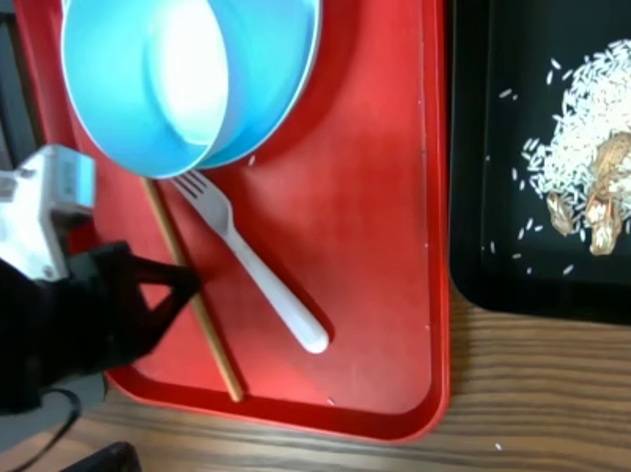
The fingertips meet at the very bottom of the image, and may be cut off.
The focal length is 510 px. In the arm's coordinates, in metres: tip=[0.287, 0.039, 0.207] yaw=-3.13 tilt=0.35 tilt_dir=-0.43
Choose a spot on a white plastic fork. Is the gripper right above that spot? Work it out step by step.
White plastic fork: pixel (266, 277)
Where the gripper would land: (506, 244)
Error right in the image ≈ -0.157 m
Error up in the image ≈ -0.034 m
Image right, in the arm's axes = (cos(yaw), sin(yaw)) = (cos(-3.13), sin(-3.13)) = (-1.000, -0.012)
Image up, in the arm's axes = (-sin(yaw), cos(yaw)) = (0.012, -1.000)
Move = error right × image right + error up × image up = -0.157 × (-1.000, -0.012) + (-0.034) × (0.012, -1.000) = (0.157, 0.036) m
New position = tip + move = (0.287, 0.039) + (0.157, 0.036) = (0.444, 0.075) m
Distance to move = √(0.157² + 0.036²) = 0.161 m
Lined up (within 0.02 m)? 0.161 ≥ 0.02, so no
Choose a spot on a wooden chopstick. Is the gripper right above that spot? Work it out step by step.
Wooden chopstick: pixel (154, 195)
Where the gripper would land: (506, 244)
Error right in the image ≈ -0.248 m
Error up in the image ≈ 0.017 m
Image right, in the arm's axes = (cos(yaw), sin(yaw)) = (cos(-3.13), sin(-3.13)) = (-1.000, -0.012)
Image up, in the arm's axes = (-sin(yaw), cos(yaw)) = (0.012, -1.000)
Move = error right × image right + error up × image up = -0.248 × (-1.000, -0.012) + 0.017 × (0.012, -1.000) = (0.248, -0.014) m
New position = tip + move = (0.287, 0.039) + (0.248, -0.014) = (0.535, 0.025) m
Distance to move = √(0.248² + (-0.014)²) = 0.248 m
Lined up (within 0.02 m)? 0.248 ≥ 0.02, so no
